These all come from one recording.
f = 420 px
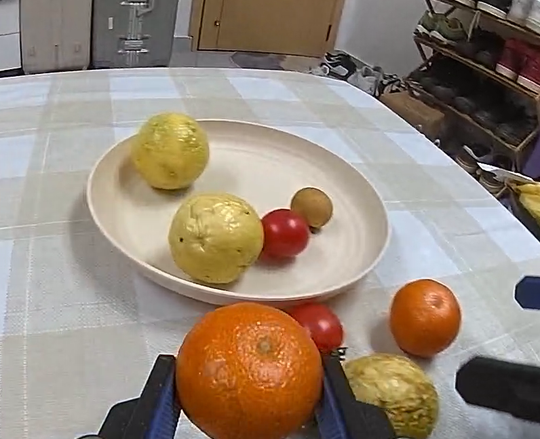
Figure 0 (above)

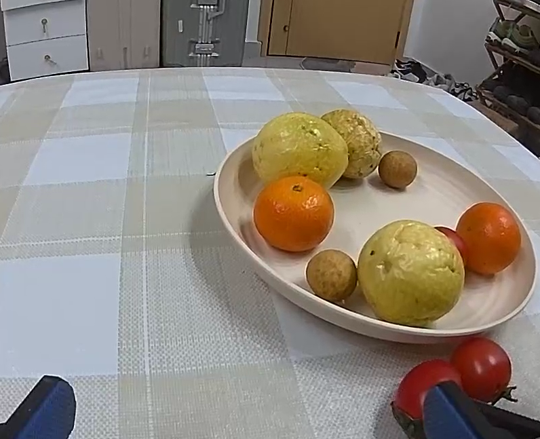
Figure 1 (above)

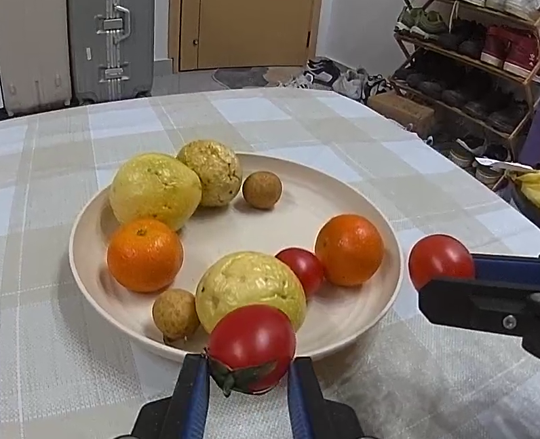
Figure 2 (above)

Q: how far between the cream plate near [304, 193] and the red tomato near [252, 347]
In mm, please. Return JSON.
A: {"result_mm": 258}
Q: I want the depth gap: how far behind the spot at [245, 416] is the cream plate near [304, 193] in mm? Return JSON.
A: {"result_mm": 163}
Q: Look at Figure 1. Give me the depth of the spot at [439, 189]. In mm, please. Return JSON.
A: {"result_mm": 330}
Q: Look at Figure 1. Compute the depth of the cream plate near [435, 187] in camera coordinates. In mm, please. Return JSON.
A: {"result_mm": 333}
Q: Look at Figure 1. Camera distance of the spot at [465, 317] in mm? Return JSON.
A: {"result_mm": 219}
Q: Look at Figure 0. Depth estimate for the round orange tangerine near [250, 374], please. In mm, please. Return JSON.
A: {"result_mm": 83}
